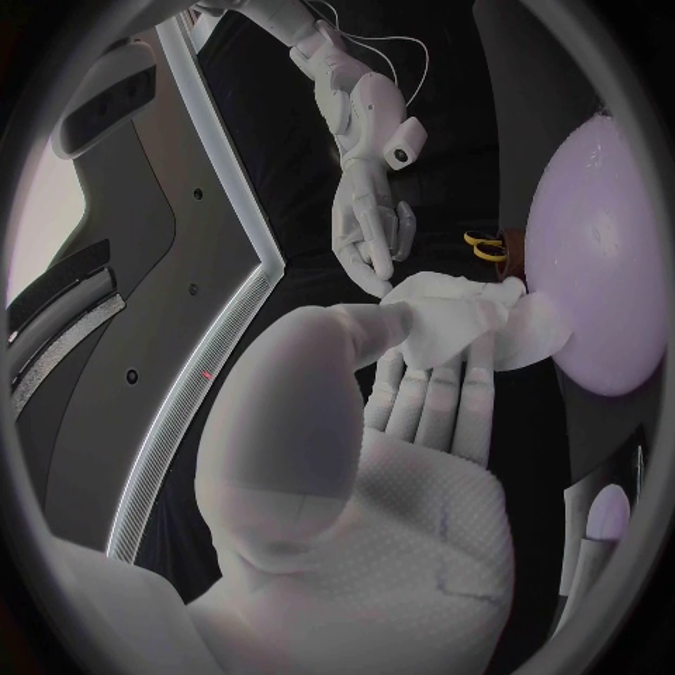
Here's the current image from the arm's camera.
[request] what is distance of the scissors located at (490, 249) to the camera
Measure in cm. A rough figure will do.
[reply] It's roughly 28 centimeters from the lens.
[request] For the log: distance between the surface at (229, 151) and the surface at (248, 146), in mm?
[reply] Estimated: 152 millimeters.
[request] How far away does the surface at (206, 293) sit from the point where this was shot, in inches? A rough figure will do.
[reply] It's roughly 46 inches from the lens.
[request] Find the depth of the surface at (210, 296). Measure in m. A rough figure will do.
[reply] Roughly 1.20 meters from the viewpoint.
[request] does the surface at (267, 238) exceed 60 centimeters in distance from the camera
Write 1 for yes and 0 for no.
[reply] 1
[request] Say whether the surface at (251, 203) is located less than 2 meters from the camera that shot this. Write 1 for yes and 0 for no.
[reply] 1
